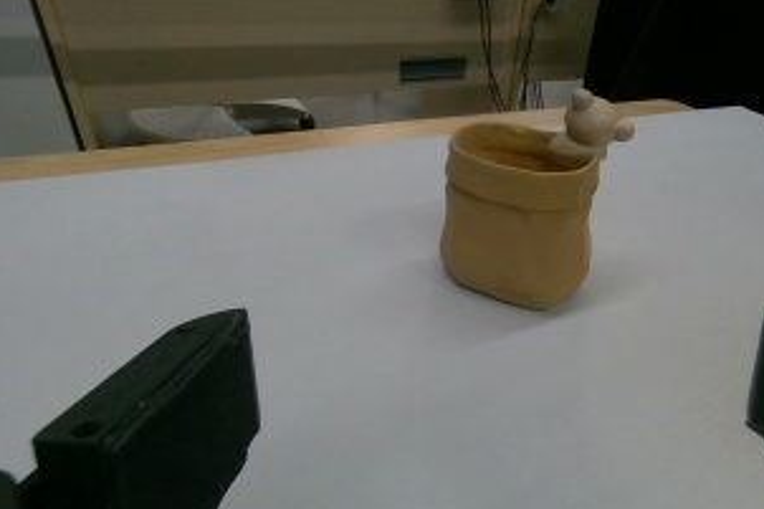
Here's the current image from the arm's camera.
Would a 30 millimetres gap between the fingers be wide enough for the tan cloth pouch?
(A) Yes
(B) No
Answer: B
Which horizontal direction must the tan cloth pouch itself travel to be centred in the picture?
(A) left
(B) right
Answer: A
